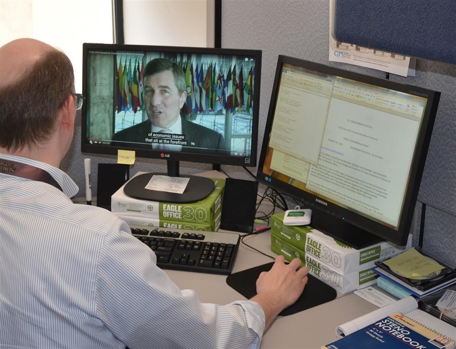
For this image, determine the depth of the paper ream box @ column 170, row 208. No need to be exact.
It's about 2.2 m away.
Compute the depth of the black keyboard @ column 190, row 248 in camera coordinates. No need to be exact.
I'd estimate 2.1 m.
Tell me the distance from the viewpoint to the monitor stand @ column 188, row 195. No need to be exact.
2.2 m.
For this image, determine the depth of the samsung monitor @ column 347, row 148. No need to be exact.
The depth is 2.0 m.
Which is farther out, the surface at column 295, row 13 or the surface at column 390, row 138?
I'd go with the surface at column 295, row 13.
please estimate depth for the surface at column 174, row 255
No need to be exact.
That's 2.0 m.
What's the z-distance of the surface at column 251, row 141 from the camera? No need to be exact.
Roughly 2.2 m from the viewpoint.
